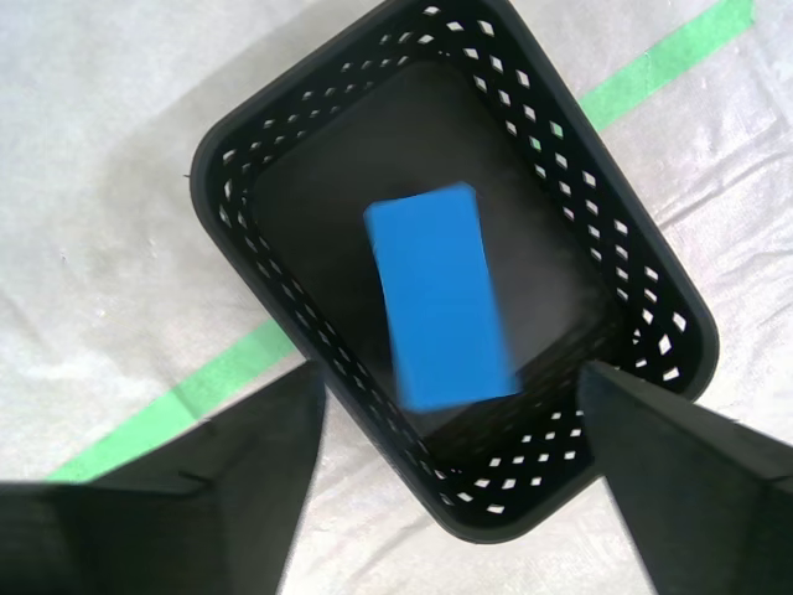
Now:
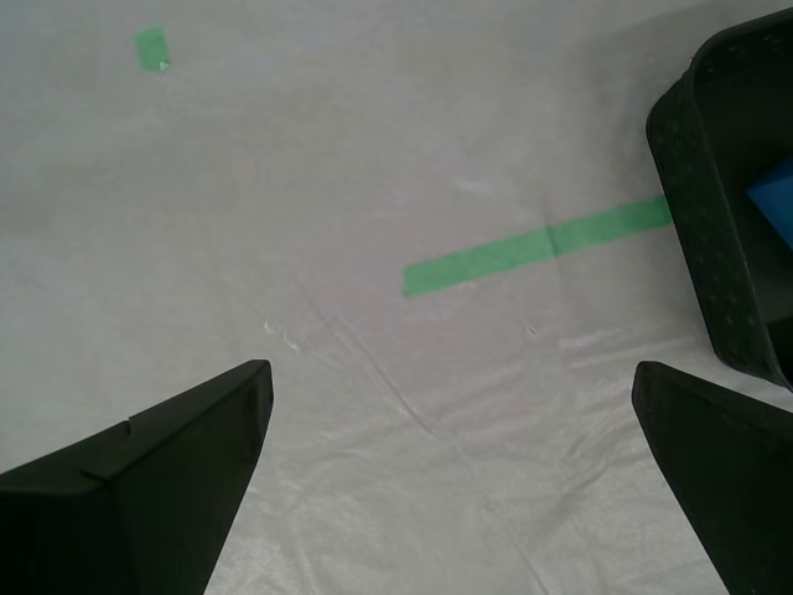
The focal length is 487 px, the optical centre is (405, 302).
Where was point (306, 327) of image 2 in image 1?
out of view
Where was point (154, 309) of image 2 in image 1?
out of view
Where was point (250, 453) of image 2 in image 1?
on the gripper
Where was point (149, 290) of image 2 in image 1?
out of view
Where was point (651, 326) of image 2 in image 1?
[345, 453]
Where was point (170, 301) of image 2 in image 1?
out of view
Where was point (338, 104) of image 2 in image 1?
out of view
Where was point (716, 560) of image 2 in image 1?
on the gripper
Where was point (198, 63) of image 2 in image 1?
out of view
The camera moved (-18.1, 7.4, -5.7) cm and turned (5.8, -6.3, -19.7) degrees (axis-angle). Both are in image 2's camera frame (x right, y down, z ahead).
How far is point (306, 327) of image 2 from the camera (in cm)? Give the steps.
Match in image 1: out of view, so can't triangulate
Estimated depth ≈ 29.7 cm
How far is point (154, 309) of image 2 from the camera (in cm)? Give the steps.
Match in image 1: out of view, so can't triangulate
Estimated depth ≈ 29.9 cm
